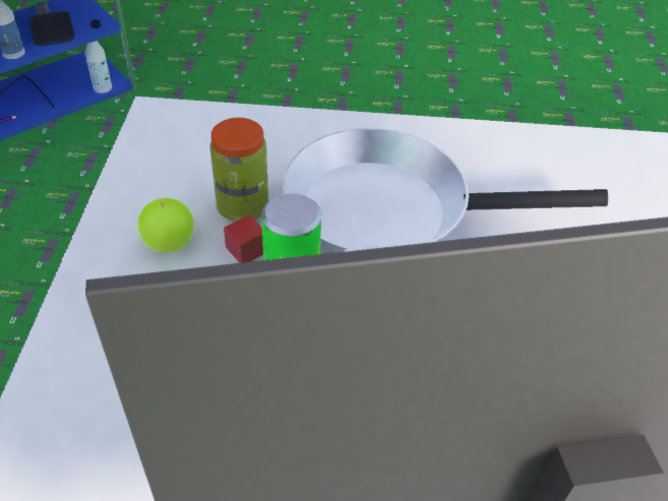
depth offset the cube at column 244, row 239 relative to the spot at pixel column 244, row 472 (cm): 48.0
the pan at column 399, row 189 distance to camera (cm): 100.1
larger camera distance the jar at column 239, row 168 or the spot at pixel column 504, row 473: jar at column 239, row 168
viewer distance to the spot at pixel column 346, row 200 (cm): 98.2
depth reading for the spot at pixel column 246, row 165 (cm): 87.7
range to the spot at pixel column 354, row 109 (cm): 218.0
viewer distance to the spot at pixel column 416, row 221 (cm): 96.1
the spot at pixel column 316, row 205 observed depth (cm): 80.4
